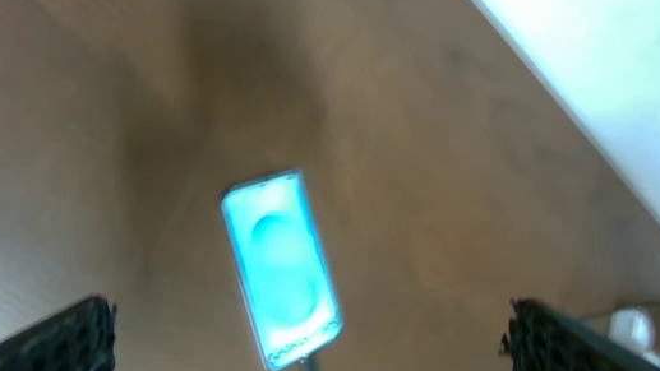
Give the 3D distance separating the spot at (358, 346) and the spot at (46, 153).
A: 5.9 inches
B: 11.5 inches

B

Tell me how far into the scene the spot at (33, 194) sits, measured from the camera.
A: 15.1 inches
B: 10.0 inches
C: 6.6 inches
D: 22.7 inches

B

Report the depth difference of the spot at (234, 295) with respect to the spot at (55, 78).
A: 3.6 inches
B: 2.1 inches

B

